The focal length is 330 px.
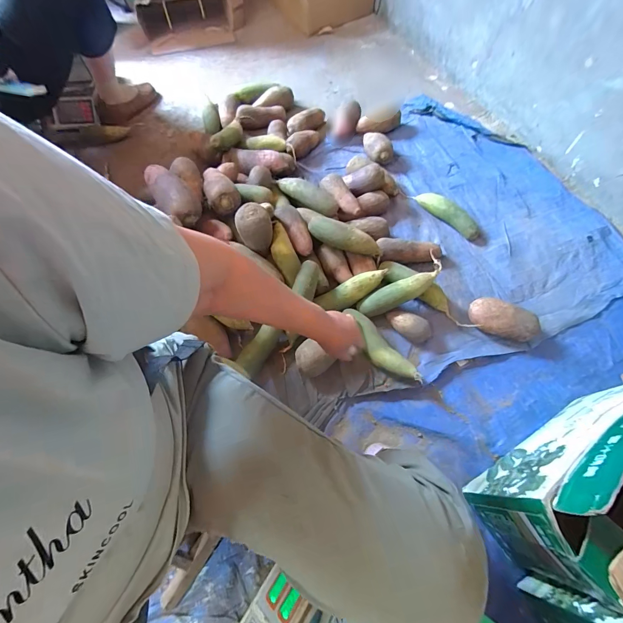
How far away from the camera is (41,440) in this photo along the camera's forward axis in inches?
6.16

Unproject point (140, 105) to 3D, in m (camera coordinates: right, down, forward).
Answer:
(-0.561, -0.678, 1.089)

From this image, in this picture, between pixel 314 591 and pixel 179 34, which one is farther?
pixel 179 34

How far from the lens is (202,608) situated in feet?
1.881

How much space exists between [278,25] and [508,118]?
0.918m

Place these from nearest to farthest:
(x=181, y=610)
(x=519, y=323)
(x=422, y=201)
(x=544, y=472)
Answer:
(x=544, y=472), (x=181, y=610), (x=519, y=323), (x=422, y=201)

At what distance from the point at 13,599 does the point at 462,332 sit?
797 millimetres

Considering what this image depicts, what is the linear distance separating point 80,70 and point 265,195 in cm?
71.5

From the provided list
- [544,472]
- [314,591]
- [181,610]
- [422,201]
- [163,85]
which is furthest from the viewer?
[163,85]

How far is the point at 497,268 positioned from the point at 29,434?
0.932 metres

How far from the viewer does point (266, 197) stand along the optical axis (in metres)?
0.836

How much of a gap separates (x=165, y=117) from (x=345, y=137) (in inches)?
24.08

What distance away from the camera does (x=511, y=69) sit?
38.28 inches

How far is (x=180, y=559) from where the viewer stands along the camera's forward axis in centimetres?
57.7

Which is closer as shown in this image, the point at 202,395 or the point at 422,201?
the point at 202,395

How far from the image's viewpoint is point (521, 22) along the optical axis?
891 millimetres

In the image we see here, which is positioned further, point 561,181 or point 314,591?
point 561,181

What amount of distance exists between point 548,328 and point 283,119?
3.225 ft

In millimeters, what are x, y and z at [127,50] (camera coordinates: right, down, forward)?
(-686, -974, 1240)

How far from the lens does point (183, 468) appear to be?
12.68 inches

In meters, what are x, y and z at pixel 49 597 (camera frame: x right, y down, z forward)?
(-0.146, 0.159, 0.186)

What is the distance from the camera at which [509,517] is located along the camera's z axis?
0.501 metres

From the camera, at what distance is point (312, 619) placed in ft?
1.655
